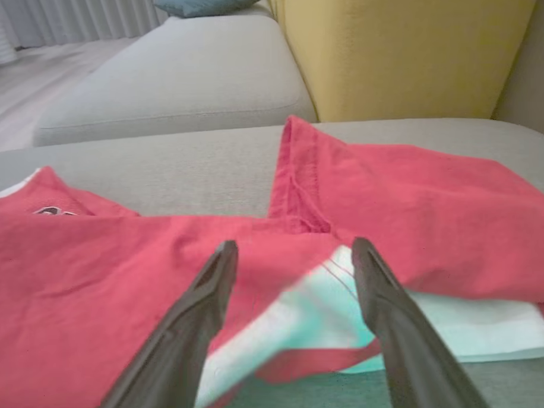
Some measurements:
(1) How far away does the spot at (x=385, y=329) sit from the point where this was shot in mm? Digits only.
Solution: 73
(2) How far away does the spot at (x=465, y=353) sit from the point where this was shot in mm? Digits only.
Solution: 139
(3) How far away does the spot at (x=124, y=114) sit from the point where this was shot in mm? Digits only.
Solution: 557
